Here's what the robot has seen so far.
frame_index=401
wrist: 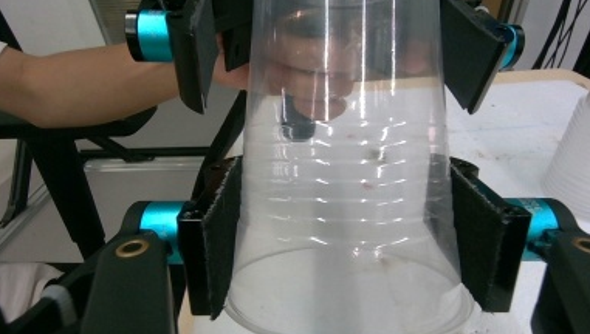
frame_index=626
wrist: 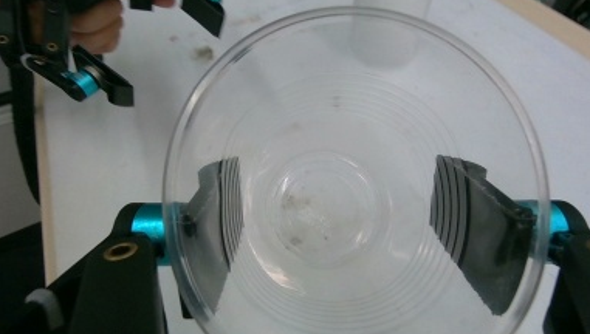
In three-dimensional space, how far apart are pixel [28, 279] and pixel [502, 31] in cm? 56.8 centimeters
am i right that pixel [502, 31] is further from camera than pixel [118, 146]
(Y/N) Y
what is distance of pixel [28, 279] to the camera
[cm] 35.6 centimeters
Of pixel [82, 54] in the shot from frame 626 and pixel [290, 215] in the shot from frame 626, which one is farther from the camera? pixel [82, 54] in the shot from frame 626
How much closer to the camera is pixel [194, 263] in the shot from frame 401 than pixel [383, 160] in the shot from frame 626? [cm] 7.9 centimeters
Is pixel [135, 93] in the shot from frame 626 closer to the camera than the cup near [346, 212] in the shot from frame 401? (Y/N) N
